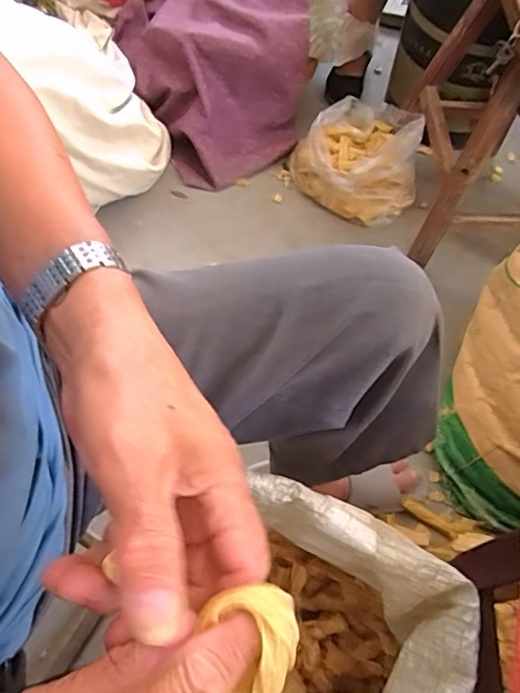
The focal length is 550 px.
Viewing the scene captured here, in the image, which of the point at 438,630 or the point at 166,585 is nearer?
the point at 166,585

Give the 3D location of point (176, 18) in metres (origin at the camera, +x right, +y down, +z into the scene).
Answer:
(-0.178, -0.700, 1.168)

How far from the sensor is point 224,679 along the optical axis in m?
0.188

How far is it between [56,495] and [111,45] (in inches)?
48.17

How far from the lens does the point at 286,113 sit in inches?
44.74

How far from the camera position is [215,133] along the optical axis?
1.167 m

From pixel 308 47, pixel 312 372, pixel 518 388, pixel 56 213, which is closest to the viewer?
pixel 56 213

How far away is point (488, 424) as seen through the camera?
77.9cm

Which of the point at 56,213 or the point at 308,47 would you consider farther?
the point at 308,47

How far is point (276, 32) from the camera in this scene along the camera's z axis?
1.092m

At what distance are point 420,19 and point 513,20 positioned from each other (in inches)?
12.42

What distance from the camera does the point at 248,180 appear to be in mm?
1137

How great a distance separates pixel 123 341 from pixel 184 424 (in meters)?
0.046

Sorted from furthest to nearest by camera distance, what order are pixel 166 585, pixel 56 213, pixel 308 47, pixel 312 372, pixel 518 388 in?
pixel 308 47 → pixel 518 388 → pixel 312 372 → pixel 56 213 → pixel 166 585

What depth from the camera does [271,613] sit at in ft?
0.659

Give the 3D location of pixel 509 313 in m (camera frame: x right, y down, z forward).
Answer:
(0.350, -0.046, 0.768)

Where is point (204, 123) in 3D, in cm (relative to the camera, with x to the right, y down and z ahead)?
(-11.4, -45.7, 111.9)

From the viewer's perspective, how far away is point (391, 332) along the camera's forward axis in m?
0.422

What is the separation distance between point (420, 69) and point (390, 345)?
3.015ft

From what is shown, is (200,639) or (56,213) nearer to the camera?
(200,639)

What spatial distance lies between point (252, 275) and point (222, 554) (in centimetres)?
25.1

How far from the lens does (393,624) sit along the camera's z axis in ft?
1.835

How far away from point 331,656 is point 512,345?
0.464 metres
